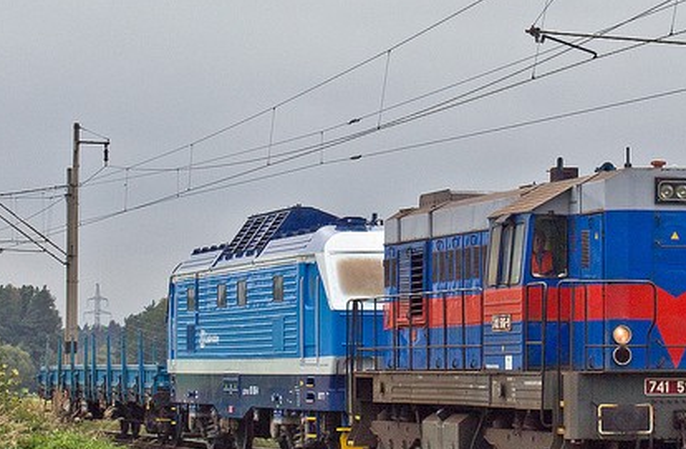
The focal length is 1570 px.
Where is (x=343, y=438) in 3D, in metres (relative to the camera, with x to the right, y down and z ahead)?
(0.02, 3.51, 26.18)

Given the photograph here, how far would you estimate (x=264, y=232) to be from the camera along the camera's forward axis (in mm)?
31051

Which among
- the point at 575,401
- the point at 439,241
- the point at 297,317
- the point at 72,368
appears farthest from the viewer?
the point at 72,368

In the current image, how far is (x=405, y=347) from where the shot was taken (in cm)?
2403

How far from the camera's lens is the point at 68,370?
43.5m

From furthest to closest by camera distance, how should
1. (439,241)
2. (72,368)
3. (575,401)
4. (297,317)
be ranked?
(72,368), (297,317), (439,241), (575,401)

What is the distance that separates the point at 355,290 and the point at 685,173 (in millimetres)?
7918

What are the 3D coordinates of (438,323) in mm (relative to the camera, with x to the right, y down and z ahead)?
(1384, 1437, 22937)

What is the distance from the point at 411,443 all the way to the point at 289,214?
25.3ft

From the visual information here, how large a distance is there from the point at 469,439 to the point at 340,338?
4712 mm

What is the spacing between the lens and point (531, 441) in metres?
20.2

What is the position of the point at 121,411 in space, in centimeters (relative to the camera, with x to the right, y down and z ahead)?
(-543, 459, 3905)

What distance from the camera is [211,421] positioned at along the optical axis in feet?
107

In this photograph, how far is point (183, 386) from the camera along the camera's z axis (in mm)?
33596

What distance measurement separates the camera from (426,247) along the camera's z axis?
23.7 metres

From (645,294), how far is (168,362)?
17.2m

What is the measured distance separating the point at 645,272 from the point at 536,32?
3.93m

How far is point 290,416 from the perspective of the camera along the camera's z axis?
2850cm

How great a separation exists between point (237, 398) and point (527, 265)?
11.5 meters

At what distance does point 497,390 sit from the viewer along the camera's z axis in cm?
2042

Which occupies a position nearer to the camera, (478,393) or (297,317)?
(478,393)

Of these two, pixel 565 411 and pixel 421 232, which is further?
pixel 421 232

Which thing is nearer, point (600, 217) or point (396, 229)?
point (600, 217)
